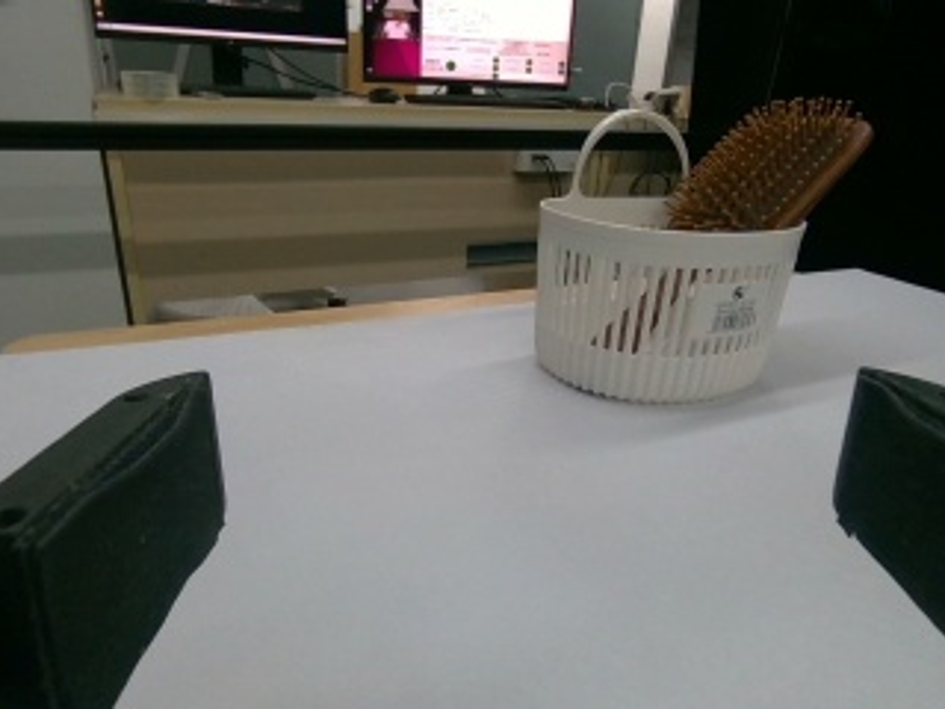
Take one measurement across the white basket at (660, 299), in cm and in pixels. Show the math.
Actual size ≈ 14.1 cm
Edge pixels: (543, 229), (780, 300)
Size in the image = √((780 - 543)² + (300 - 229)²) = 247 px
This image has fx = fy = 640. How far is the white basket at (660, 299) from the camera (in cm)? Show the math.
Distance = focal length × actual size / size in the image = 640 × 14.1 / 247 = 36.5 cm
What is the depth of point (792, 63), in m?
1.189
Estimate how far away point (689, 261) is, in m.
0.328
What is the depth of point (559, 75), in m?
1.856
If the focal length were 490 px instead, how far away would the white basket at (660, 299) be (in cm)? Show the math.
Distance = focal length × actual size / size in the image = 490 × 14.1 / 247 = 28.0 cm
